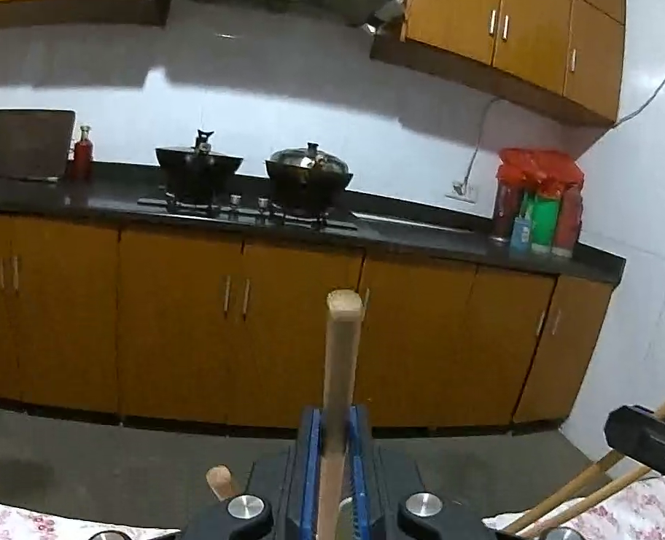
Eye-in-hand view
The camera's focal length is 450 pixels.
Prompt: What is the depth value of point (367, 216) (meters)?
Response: 1.943

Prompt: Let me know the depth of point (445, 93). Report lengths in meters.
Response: 1.937

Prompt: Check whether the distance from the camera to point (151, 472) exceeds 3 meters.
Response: No

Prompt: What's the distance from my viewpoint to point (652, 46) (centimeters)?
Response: 149.0

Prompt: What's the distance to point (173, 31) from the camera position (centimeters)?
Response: 162.2

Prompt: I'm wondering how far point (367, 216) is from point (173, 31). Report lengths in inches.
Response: 46.1

